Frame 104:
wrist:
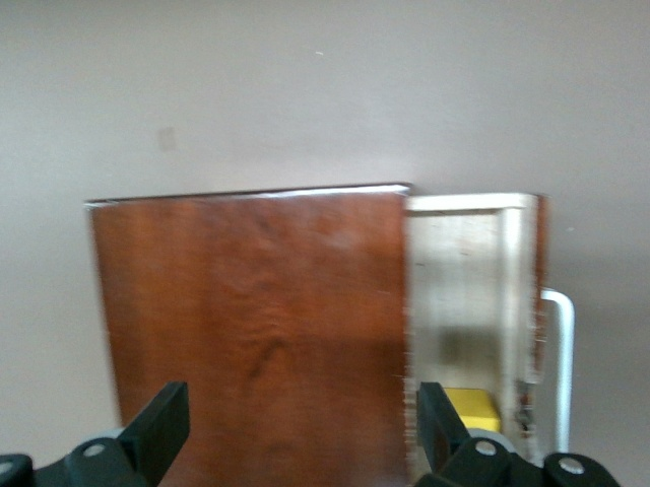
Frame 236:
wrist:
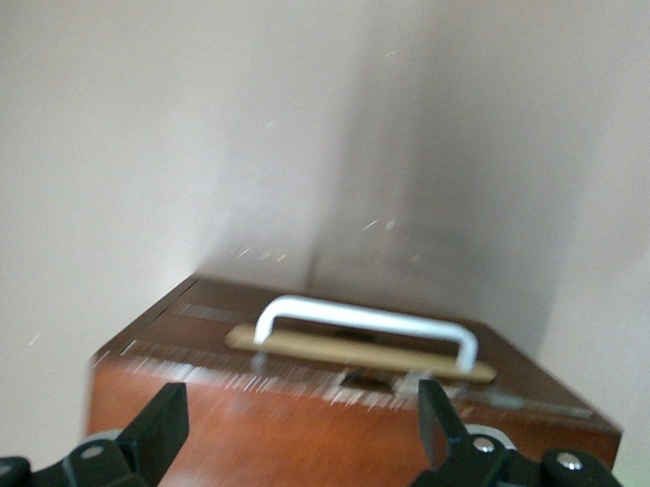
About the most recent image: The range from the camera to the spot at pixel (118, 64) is 39.4cm.
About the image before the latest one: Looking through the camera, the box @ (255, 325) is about 30.5cm away.
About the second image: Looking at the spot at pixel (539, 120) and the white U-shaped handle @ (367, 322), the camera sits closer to the white U-shaped handle @ (367, 322).
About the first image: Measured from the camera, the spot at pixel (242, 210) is 29.2cm away.
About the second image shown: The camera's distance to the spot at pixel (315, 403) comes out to 23.9cm.
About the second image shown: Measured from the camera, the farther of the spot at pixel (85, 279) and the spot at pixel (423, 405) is the spot at pixel (85, 279).
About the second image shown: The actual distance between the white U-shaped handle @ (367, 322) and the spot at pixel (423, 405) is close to 14.6cm.
